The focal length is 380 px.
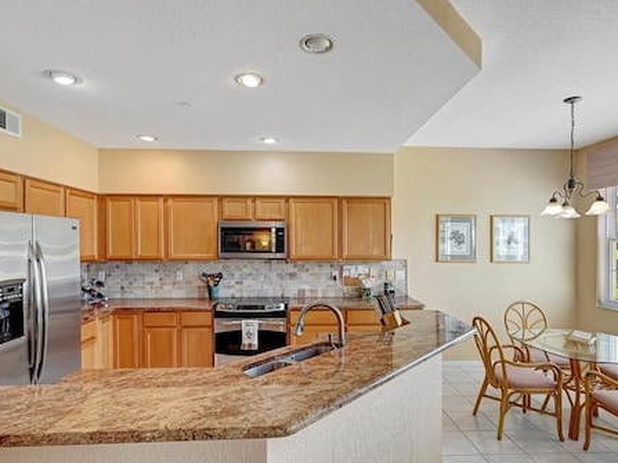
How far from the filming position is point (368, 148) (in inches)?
159

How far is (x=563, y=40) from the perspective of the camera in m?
2.12

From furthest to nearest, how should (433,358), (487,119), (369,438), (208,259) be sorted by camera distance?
(208,259) → (487,119) → (433,358) → (369,438)

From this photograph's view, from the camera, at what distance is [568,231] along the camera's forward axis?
4.62 m

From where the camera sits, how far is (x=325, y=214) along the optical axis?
14.0ft

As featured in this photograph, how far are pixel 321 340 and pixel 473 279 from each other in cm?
310

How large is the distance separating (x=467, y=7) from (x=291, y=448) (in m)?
2.07

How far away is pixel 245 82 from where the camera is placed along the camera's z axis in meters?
2.33

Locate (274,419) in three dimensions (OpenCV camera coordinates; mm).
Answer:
(-99, 550, 1090)

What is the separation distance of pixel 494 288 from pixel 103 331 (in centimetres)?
440

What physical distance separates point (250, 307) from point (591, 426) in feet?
9.95

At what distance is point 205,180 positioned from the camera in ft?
13.7

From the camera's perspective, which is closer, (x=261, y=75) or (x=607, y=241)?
(x=261, y=75)

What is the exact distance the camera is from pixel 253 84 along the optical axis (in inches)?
93.4

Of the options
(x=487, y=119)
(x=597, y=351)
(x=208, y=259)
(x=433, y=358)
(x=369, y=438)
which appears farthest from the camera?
(x=208, y=259)

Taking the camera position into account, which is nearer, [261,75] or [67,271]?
[261,75]

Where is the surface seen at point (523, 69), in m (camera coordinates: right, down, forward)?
(1.44, -1.08, 2.50)

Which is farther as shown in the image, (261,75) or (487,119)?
(487,119)

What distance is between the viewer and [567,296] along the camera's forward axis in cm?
460

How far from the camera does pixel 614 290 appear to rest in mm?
4210

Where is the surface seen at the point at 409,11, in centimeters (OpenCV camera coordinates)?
(43, -92, 158)

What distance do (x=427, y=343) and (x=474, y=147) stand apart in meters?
3.41

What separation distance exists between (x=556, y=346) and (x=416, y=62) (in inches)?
96.1
